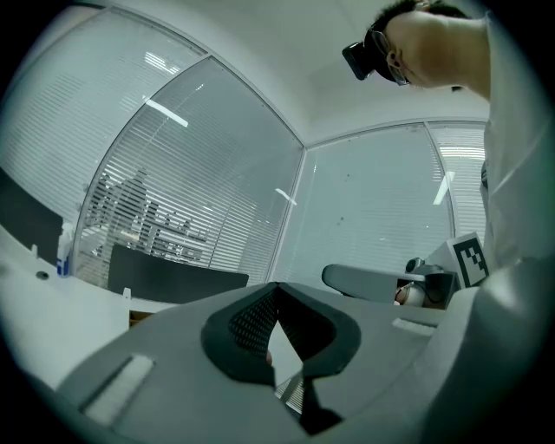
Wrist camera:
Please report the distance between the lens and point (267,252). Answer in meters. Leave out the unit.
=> 1.007
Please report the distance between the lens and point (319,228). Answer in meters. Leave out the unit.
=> 0.897
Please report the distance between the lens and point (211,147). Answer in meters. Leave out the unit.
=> 0.645
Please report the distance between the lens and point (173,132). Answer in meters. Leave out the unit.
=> 0.484
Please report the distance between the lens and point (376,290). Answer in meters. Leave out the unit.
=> 0.095
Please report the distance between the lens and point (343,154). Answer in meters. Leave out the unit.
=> 0.943
